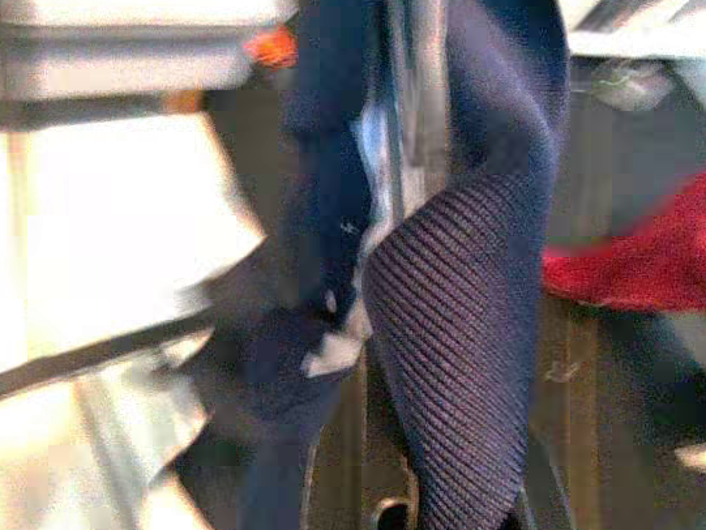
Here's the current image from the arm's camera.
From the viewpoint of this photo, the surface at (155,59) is 0.803 m away.
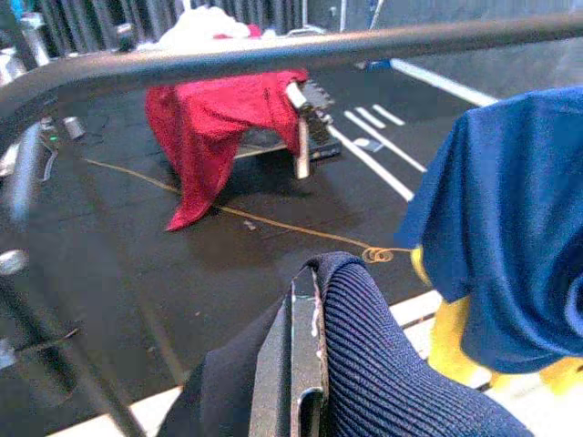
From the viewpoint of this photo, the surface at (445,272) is 0.570 m away.
